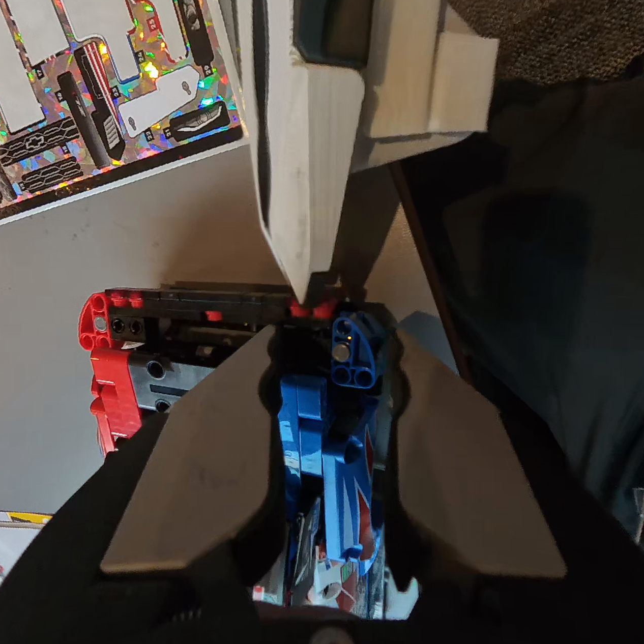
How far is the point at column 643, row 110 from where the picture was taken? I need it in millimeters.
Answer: 218 millimeters
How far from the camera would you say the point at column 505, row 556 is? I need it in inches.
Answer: 2.3 inches
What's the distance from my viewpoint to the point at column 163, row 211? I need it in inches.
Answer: 7.3 inches
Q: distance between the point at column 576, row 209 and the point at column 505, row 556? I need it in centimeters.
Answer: 21.3 centimeters
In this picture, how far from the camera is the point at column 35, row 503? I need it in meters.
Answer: 0.285 meters
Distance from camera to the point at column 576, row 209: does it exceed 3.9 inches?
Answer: yep
